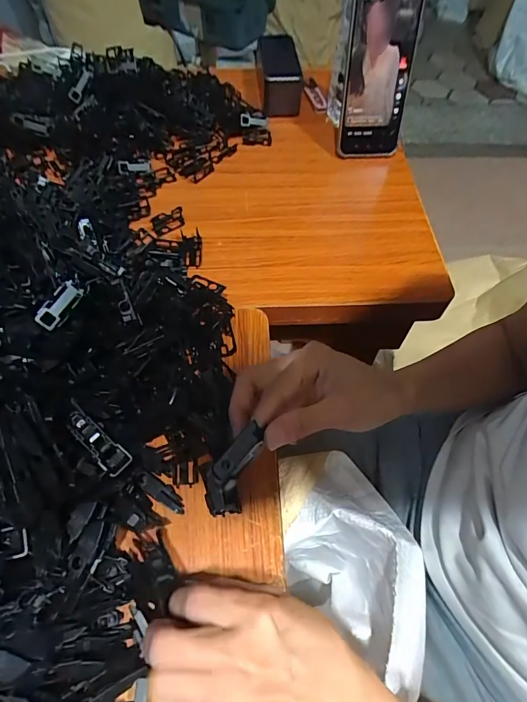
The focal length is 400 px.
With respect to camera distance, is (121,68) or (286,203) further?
(121,68)

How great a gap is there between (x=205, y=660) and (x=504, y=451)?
24.8 cm

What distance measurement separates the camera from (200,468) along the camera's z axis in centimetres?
30.7

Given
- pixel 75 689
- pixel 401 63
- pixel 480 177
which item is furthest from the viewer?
pixel 480 177

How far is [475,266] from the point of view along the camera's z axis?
1.00 meters

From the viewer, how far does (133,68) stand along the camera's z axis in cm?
55.8

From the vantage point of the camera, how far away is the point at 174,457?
0.31 m

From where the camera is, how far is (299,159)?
0.56 metres

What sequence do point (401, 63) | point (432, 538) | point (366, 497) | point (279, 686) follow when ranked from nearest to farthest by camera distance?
1. point (279, 686)
2. point (432, 538)
3. point (366, 497)
4. point (401, 63)

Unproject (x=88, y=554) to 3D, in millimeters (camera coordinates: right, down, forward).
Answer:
(-110, 128, 237)

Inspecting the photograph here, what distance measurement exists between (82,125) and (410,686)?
2.322 feet

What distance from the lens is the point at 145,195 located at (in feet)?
1.63

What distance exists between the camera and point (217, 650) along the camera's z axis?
0.18 metres

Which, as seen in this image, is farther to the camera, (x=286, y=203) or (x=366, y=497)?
(x=286, y=203)

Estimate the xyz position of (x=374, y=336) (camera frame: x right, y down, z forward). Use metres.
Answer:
(0.134, -0.015, 0.487)

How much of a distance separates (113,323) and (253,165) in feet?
1.06

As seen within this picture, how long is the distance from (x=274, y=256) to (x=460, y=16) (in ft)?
7.48

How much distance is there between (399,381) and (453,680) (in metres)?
0.26

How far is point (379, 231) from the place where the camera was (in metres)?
0.48

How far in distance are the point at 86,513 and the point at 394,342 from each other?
40.1 cm

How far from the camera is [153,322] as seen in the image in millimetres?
336

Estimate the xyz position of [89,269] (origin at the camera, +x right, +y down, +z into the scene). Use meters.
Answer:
(-0.153, -0.070, 0.358)

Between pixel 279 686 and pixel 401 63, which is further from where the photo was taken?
pixel 401 63
